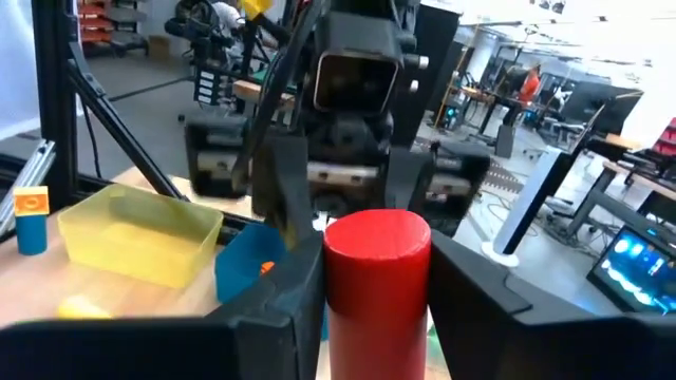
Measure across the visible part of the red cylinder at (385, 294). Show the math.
Actual size ≈ 2.6 cm
Opposite edges: (327, 294), (426, 294)
Size in pixels = 426 − 327 = 99 px
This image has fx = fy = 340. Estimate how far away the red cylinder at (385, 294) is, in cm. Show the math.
Distance from the camera = focal length × actual size / size in pixels = 340 × 2.6 / 99 = 8.9 cm
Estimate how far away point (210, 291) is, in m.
0.501
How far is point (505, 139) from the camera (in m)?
5.011
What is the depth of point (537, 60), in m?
4.808
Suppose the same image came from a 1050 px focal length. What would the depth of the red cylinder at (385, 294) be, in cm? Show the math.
Distance from the camera = focal length × actual size / size in pixels = 1050 × 2.6 / 99 = 27.6 cm
